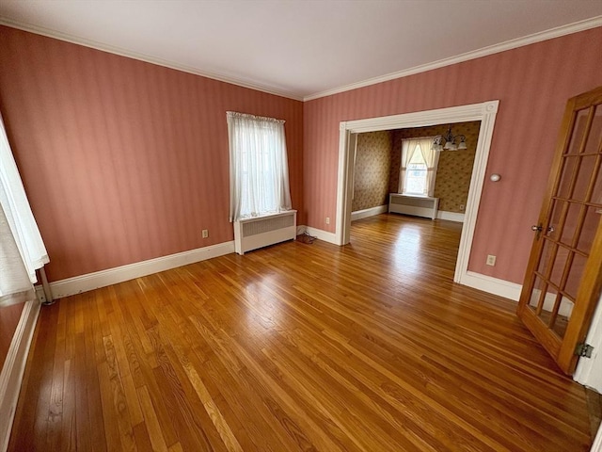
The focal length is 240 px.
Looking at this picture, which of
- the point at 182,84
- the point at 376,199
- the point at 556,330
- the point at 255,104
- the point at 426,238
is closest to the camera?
the point at 556,330

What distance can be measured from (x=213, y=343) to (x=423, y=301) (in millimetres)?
2138

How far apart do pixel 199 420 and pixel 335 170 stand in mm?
3683

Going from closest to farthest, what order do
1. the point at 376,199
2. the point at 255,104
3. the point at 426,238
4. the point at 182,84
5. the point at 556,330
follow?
the point at 556,330 → the point at 182,84 → the point at 255,104 → the point at 426,238 → the point at 376,199

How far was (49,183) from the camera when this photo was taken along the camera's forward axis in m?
2.36

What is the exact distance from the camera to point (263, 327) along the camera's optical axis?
7.07ft

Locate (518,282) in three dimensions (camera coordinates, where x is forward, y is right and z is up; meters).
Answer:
(2.56, 2.34, -0.60)

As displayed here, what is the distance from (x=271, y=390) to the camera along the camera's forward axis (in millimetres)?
1554

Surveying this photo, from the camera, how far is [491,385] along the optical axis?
1.60m

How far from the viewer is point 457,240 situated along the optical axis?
463 cm

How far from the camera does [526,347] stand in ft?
6.40

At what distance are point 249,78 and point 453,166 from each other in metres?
5.44

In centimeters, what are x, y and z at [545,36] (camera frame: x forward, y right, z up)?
(213, 218, 169)

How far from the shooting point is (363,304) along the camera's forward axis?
2510 millimetres

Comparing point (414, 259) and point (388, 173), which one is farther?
point (388, 173)

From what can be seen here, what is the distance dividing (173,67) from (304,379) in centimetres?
359

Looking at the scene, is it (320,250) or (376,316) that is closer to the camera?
(376,316)

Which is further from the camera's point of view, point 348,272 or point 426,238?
point 426,238

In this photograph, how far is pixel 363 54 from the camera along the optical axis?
8.59ft

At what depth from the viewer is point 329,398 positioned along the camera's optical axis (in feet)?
4.91

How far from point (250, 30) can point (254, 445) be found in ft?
10.0

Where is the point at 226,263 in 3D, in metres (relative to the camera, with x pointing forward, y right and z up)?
(3.53, -1.11, -0.55)

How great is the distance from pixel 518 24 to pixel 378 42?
1141 mm
